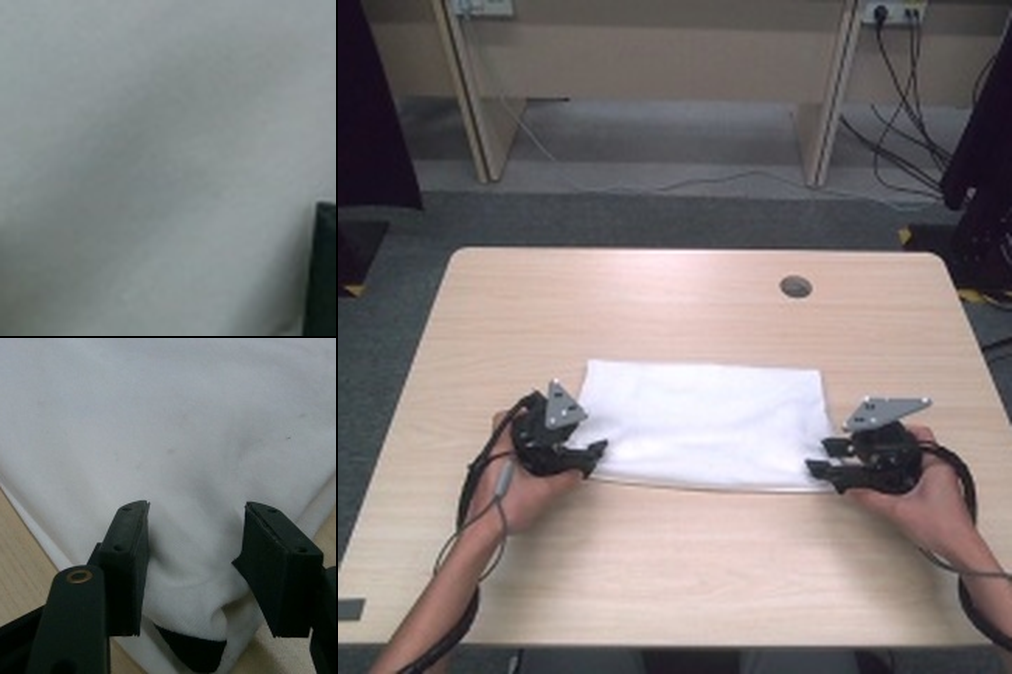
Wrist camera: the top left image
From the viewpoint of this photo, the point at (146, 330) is 3.7 inches away.
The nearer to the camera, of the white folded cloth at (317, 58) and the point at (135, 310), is the point at (135, 310).
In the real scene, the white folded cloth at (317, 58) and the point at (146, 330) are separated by 2.1 inches, point to point.
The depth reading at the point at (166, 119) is 4.4 inches.
